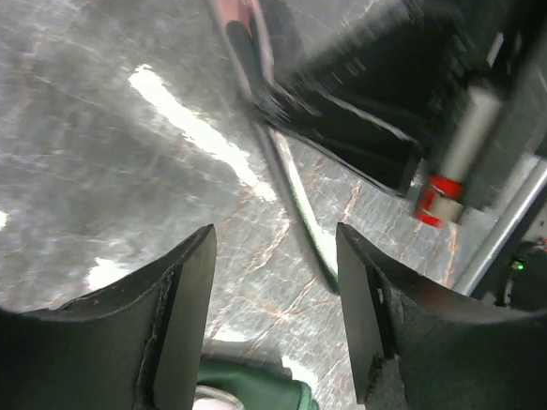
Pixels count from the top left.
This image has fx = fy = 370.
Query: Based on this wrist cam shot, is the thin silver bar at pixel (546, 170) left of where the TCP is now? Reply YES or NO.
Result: NO
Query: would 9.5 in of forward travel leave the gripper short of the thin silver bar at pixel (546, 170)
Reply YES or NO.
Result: NO
